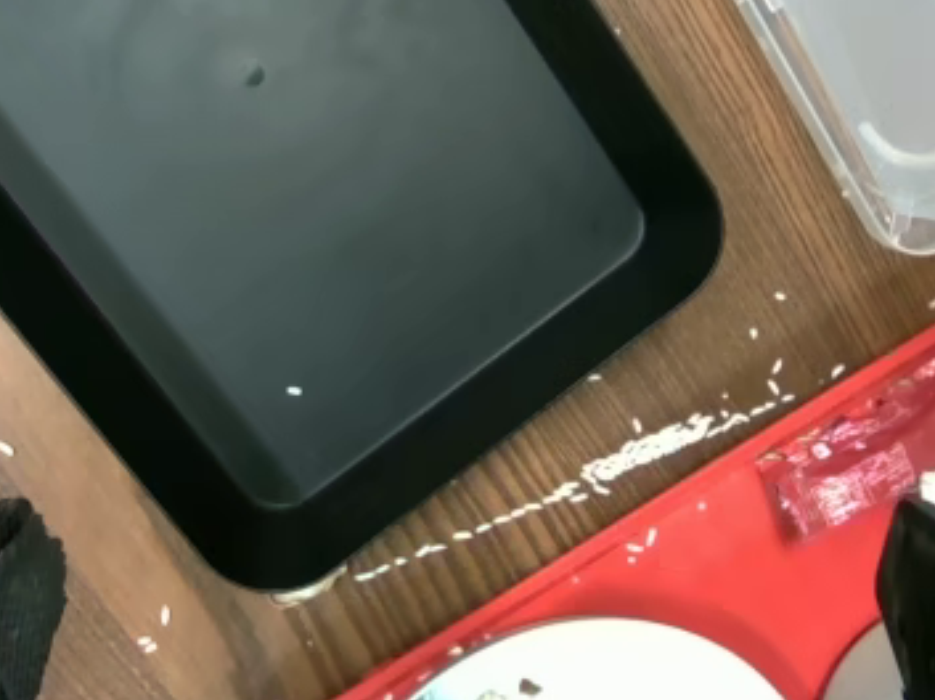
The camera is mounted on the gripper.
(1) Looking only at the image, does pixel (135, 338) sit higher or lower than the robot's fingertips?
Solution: Pixel (135, 338) is higher in the image.
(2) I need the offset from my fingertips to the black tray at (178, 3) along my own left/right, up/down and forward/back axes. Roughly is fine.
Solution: My fingers reach the black tray once I move 9 cm to the left, 2 cm up and 21 cm forward.
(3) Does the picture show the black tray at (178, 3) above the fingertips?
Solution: Yes.
